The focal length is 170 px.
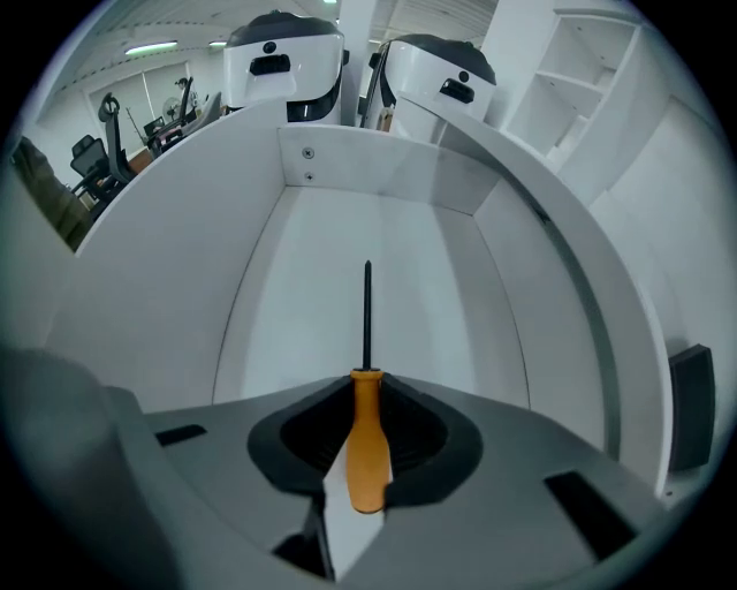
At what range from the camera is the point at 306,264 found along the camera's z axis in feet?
0.505

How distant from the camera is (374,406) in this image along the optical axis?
100 millimetres

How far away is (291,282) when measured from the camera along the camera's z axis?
144 millimetres

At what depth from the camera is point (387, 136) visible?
0.153m

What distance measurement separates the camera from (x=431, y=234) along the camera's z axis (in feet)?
0.651

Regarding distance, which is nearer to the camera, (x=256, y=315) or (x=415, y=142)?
(x=256, y=315)

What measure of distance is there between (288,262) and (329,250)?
4.1cm

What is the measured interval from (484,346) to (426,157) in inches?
8.63

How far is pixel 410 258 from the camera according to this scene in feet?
0.576

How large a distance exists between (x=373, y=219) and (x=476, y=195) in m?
0.160

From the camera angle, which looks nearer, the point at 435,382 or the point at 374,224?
the point at 435,382

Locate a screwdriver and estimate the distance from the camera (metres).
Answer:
(366, 439), 0.098 metres

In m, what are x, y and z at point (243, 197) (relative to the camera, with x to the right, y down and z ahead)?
(-0.105, -0.081, 0.119)

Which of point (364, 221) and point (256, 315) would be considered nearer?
point (256, 315)

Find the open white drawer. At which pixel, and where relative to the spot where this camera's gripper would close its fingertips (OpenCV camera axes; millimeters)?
(335, 248), offset (-24, -97, 60)

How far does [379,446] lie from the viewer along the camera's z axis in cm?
9.7

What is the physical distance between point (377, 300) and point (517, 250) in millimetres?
180

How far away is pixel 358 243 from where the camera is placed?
6.83 inches

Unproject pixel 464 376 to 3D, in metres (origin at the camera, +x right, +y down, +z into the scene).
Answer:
(0.084, 0.072, 0.130)
